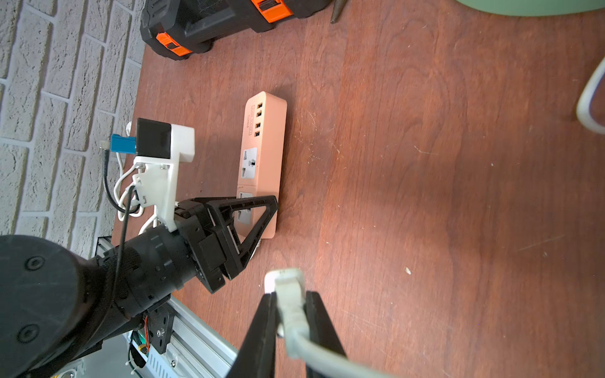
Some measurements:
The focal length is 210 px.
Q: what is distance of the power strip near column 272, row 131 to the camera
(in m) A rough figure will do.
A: 0.25 metres
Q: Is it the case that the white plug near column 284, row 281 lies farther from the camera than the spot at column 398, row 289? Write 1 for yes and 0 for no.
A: 0
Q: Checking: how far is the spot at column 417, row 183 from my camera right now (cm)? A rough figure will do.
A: 19 centimetres
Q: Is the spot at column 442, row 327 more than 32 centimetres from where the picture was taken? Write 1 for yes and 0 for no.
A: 0
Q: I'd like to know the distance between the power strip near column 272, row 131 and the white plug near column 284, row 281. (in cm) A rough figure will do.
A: 19 centimetres
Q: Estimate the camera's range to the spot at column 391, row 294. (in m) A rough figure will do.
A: 0.19 metres
